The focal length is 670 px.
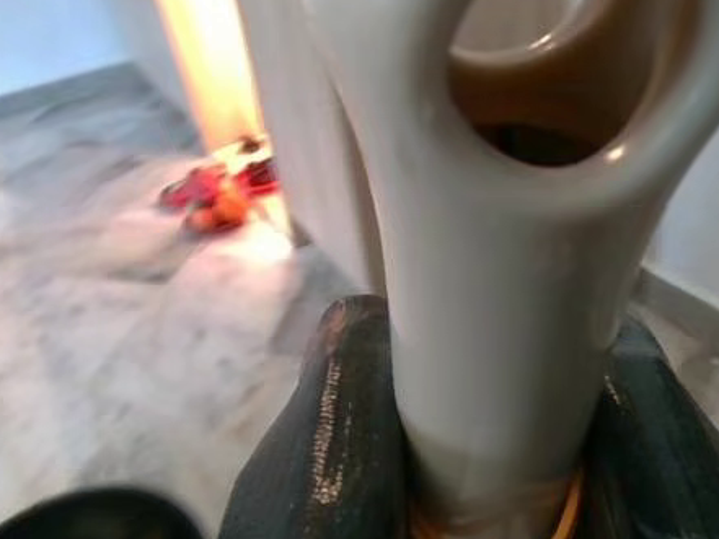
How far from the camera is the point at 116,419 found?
115.1 cm

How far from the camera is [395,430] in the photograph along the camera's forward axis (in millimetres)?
66

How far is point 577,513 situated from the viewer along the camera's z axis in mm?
70

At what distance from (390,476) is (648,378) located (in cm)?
3.1

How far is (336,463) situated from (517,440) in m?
0.017

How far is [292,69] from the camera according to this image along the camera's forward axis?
1.087 metres

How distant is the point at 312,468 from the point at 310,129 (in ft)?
3.605

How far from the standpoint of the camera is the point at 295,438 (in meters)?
0.064

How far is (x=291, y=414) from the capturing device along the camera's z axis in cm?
7.1

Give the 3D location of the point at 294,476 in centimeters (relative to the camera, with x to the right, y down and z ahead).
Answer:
(-0.6, 1.9, 6.0)

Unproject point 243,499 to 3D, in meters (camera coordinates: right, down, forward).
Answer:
(-0.011, 0.021, 0.062)

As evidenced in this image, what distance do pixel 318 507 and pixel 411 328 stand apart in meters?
0.017

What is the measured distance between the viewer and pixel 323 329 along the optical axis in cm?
8.8

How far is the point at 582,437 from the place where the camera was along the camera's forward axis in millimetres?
66

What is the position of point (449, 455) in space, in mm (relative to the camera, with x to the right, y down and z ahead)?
(9, 18, 65)

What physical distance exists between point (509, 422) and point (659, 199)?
0.079 feet

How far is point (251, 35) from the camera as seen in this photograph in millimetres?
1186
